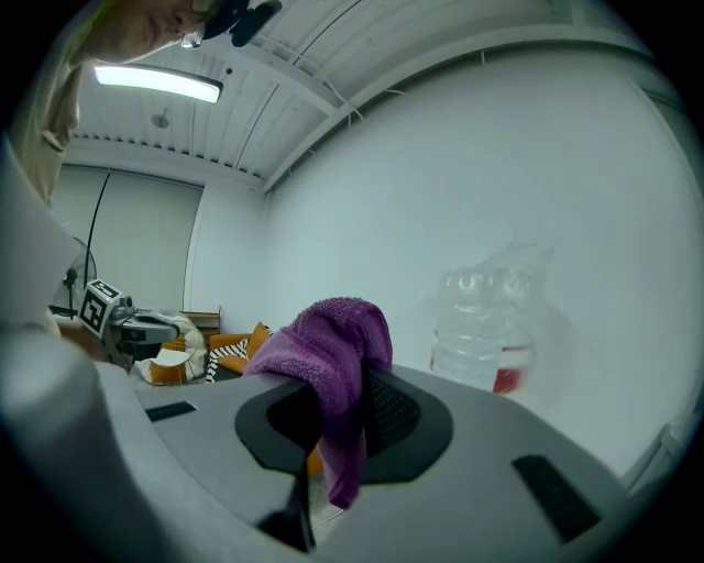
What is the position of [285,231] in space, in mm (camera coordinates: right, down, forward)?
(-808, -555, 1844)

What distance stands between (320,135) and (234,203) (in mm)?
1710

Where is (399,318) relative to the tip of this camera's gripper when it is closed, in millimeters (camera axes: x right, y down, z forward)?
(227, 139, 660)

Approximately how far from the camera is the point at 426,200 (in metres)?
0.744

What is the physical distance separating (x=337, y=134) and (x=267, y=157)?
1197mm

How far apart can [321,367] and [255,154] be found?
2876 mm

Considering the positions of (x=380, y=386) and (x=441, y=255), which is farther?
(x=441, y=255)

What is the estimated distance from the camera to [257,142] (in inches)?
63.81

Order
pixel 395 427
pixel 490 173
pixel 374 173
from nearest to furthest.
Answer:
pixel 395 427 < pixel 490 173 < pixel 374 173

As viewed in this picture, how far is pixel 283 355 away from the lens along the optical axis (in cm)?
8.3

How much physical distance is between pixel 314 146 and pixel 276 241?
49.60 inches

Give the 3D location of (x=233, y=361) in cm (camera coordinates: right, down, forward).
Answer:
(-108.2, 74.9, 121.5)

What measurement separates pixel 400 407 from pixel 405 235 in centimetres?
82.6

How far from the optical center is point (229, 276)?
207.3 cm

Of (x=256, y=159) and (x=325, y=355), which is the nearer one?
(x=325, y=355)

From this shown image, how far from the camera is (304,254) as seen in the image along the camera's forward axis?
1464 mm

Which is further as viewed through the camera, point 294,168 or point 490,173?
point 294,168

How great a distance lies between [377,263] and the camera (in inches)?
35.45

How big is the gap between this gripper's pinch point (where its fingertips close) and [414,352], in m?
0.706

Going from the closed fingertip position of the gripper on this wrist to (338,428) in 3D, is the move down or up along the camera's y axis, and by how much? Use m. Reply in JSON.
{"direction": "down", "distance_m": 0.038}

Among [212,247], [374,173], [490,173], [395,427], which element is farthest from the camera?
[212,247]

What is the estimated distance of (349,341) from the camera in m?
0.094

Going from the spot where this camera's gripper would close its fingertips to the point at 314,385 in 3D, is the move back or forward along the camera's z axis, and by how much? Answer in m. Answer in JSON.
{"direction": "back", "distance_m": 0.032}

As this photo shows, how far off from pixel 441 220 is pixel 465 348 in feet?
1.908

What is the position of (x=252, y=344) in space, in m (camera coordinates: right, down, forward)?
(-1.111, 0.729, 1.587)

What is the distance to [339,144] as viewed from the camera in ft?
4.473

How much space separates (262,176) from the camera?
2349 mm
